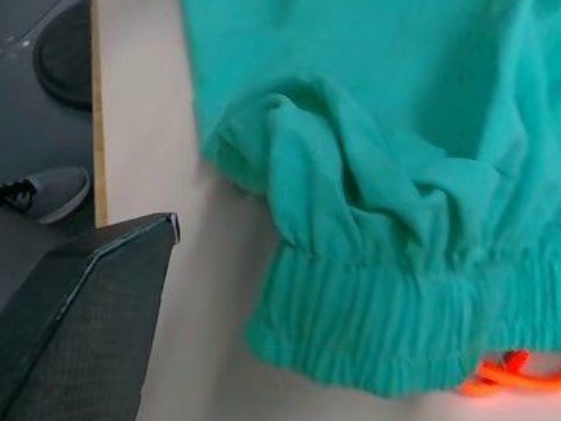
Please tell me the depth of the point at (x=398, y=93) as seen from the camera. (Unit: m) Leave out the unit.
0.228
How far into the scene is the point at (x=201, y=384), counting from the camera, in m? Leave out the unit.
0.188
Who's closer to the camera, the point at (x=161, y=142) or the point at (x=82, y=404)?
point at (x=82, y=404)
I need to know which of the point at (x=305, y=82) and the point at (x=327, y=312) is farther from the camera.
point at (x=305, y=82)
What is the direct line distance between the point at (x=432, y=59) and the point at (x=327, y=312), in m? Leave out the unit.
0.123
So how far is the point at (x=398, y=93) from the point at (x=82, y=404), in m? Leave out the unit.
0.183
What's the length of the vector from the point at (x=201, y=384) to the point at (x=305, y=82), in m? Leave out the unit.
0.099
